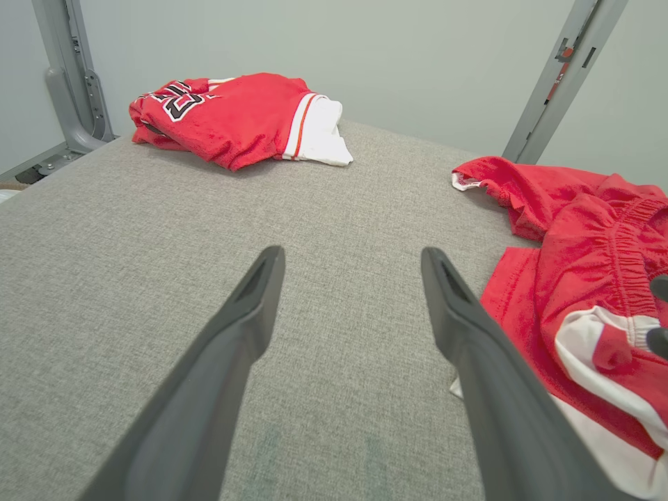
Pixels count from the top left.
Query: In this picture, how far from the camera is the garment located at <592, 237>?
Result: 22.0 centimetres
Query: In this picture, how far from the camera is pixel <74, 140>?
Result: 79.3 centimetres
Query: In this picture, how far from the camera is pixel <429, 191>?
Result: 31.9 centimetres
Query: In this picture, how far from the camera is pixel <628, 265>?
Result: 19.5 centimetres
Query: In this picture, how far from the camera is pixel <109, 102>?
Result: 83.2 centimetres
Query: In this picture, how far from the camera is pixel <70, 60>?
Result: 71.4 centimetres
